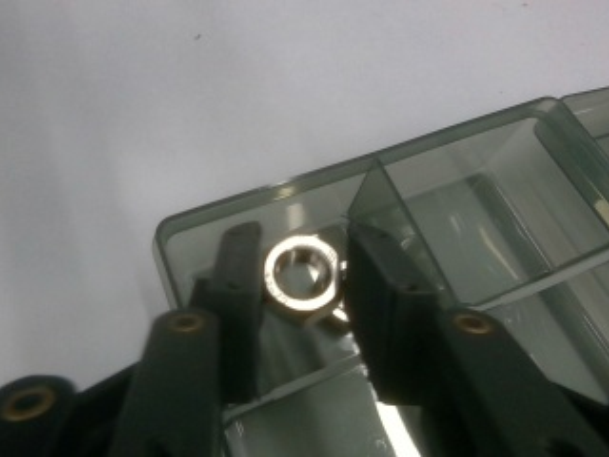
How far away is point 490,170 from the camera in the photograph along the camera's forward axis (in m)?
0.167

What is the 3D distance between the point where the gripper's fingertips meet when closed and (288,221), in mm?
20

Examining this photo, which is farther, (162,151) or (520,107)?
(162,151)

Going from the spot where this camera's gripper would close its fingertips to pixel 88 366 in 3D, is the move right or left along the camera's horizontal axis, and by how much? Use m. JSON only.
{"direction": "left", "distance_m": 0.066}

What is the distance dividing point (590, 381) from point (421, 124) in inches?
4.29

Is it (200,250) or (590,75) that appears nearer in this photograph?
(200,250)

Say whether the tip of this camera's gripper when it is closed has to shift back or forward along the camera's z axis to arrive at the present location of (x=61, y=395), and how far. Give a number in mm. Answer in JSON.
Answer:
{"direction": "back", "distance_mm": 58}

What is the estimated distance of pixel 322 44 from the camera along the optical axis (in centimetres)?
18.9

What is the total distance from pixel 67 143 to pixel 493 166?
165mm

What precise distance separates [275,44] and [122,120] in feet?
0.248

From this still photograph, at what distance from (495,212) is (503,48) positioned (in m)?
0.090

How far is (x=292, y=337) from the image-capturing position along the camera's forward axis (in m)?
0.133

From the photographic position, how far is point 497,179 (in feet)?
0.552

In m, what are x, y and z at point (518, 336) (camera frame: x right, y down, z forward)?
(0.072, 0.036, 0.146)

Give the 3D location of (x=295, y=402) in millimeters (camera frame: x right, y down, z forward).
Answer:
(-3, 54, 127)

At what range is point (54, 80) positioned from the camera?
0.531 feet

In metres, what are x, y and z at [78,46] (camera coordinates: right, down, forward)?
(-0.098, -0.079, 0.170)

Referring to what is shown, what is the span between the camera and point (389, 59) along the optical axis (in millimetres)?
190

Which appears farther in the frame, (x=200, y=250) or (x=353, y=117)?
(x=353, y=117)

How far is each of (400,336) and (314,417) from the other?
71mm

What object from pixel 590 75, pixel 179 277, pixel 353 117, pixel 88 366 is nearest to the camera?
pixel 179 277

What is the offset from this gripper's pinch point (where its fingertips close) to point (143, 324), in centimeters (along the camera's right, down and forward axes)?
(-5.1, 2.3, 1.7)

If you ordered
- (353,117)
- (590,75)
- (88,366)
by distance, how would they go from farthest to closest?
(590,75) > (353,117) > (88,366)

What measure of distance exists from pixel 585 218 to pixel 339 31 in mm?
126

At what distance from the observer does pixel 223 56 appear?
179 mm

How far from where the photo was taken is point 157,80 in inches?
6.64

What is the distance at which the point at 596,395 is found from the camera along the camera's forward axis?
0.142 meters
